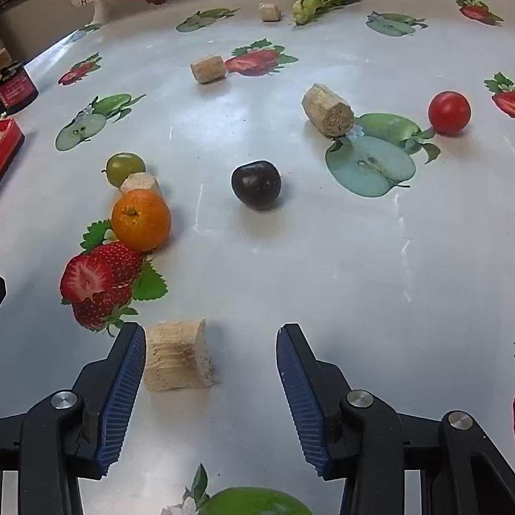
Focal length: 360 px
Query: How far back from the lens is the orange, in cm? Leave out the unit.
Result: 19.2
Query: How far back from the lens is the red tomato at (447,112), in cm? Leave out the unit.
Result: 19.4
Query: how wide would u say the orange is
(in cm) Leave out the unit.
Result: 3.4
